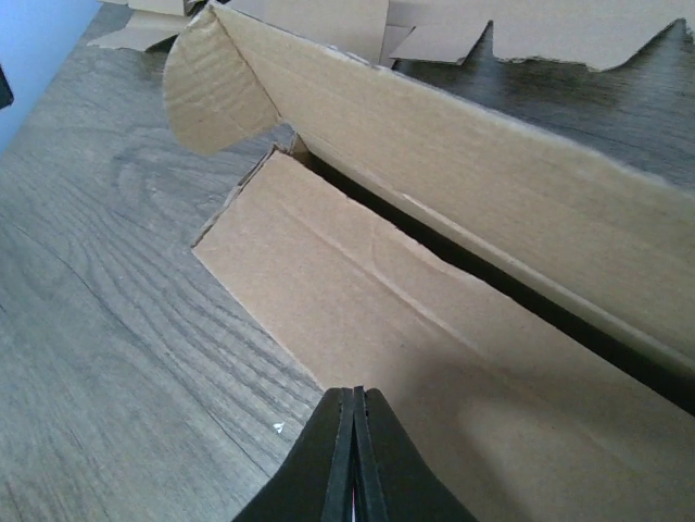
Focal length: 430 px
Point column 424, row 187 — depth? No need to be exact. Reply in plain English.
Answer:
Along the camera's viewing axis, point column 424, row 187 is 11 centimeters out.
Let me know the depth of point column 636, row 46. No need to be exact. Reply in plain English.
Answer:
The scene depth at point column 636, row 46 is 19 centimeters.
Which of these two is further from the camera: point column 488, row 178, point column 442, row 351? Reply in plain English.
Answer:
Of point column 488, row 178 and point column 442, row 351, the camera is farther from point column 442, row 351.
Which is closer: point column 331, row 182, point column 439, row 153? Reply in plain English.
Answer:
When point column 331, row 182 and point column 439, row 153 are compared by distance to the camera, the closer is point column 439, row 153.
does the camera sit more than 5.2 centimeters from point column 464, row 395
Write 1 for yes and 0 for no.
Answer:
1
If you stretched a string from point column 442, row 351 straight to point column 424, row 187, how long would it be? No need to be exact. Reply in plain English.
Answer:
The 3D distance between point column 442, row 351 and point column 424, row 187 comes to 4 centimeters.
